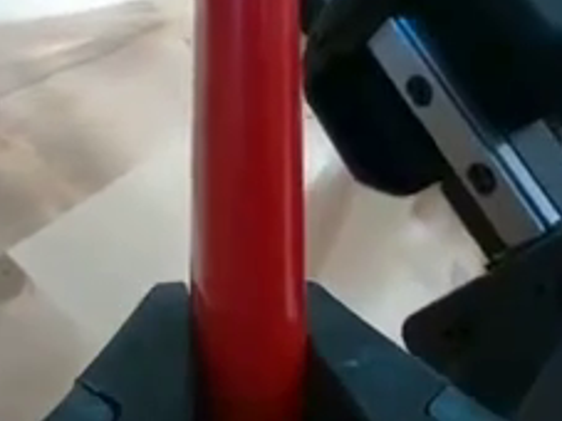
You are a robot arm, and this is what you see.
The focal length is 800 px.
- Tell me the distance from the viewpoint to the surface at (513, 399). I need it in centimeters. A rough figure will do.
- It's 14 cm away.
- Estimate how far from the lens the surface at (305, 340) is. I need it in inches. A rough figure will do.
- The depth is 3 in.
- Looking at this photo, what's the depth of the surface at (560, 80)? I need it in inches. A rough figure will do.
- Close to 6 in.
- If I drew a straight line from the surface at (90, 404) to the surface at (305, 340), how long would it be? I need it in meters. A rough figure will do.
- Looks like 0.03 m.
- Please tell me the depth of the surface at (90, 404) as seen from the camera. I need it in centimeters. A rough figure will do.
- 7 cm, roughly.
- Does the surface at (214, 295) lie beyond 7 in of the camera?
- No.
